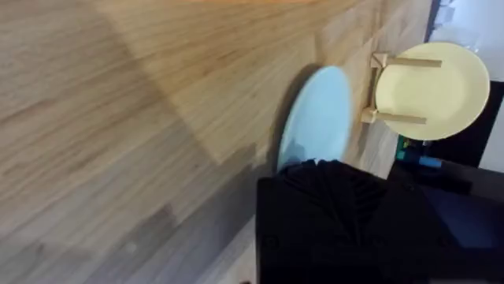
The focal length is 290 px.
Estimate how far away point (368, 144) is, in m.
0.450
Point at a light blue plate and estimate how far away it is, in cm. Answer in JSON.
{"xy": [316, 137], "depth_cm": 20.1}
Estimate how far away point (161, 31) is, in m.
0.099
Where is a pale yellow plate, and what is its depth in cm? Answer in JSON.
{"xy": [436, 94], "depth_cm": 33.6}
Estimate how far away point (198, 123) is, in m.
0.123
